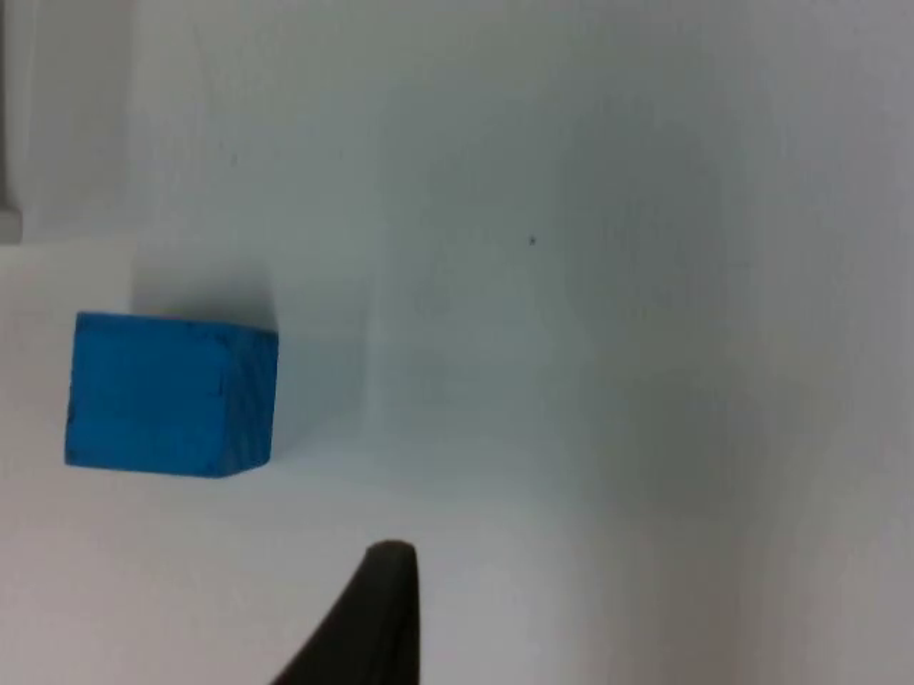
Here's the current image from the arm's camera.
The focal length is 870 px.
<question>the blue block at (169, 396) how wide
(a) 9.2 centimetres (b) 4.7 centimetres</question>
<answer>b</answer>
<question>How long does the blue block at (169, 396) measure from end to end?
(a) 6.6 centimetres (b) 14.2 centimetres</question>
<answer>a</answer>
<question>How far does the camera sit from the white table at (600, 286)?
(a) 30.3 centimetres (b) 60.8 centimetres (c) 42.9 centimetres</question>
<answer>a</answer>
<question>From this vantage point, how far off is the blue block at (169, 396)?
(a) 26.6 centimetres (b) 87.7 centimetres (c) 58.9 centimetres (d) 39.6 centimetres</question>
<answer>a</answer>
